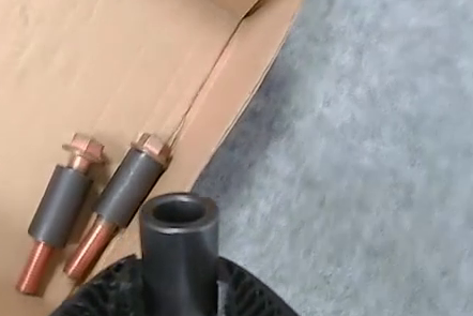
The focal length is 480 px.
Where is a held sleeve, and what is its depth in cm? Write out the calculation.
Position in the image: (180, 268)
Endpoints: (141, 274), (218, 267)
Size in pixels = √((218 − 141)² + (274 − 267)²) = 77 px
Physical size ≈ 2.0 cm
Distance = focal length × physical size ÷ size in pixels = 480 × 2.0 ÷ 77 = 12.5 cm
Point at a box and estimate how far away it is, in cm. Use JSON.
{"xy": [227, 75], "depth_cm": 22.2}
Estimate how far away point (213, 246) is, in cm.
12.3
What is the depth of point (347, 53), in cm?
26.3
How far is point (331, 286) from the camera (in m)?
0.266
